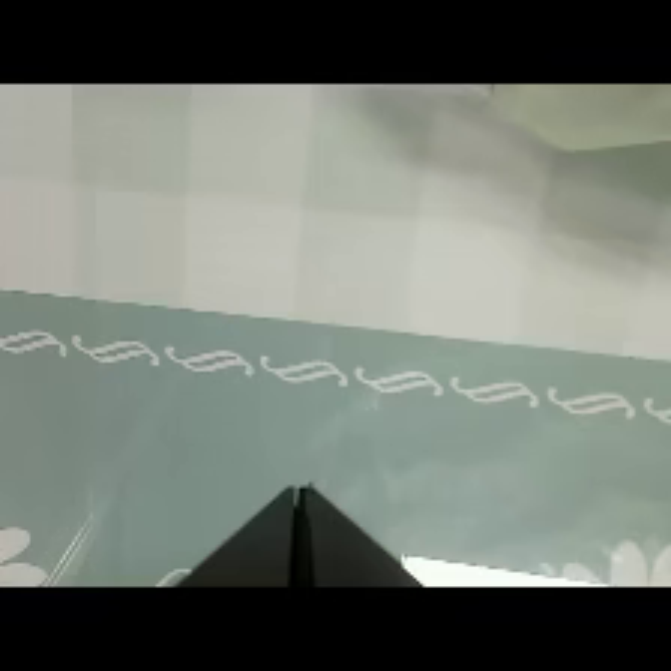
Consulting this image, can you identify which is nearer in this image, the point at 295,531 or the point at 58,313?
the point at 295,531

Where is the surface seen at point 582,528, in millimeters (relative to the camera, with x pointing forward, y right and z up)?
(279, 118, -63)

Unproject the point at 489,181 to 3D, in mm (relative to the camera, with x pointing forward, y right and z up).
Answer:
(233, 67, 65)

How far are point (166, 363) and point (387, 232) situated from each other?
9.7cm

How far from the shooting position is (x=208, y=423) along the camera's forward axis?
0.273 metres

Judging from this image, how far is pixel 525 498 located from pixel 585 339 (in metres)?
0.069

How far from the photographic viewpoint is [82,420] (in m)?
0.274

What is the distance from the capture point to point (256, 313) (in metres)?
0.255

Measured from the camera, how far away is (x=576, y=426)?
0.265 metres

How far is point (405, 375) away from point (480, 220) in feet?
0.206

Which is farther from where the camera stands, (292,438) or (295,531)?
(292,438)

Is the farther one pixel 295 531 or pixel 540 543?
pixel 540 543

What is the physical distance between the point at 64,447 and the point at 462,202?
0.591ft

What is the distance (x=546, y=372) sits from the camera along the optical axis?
0.258m

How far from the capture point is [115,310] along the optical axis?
0.847 ft

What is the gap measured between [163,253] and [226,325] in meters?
0.035

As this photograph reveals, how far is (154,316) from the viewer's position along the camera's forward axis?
25.8 centimetres

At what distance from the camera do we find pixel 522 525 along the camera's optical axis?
280 millimetres

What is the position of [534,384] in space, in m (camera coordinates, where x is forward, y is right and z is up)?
(0.260, 0.092, -0.005)

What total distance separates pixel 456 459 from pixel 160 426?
119 millimetres

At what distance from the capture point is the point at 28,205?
244mm
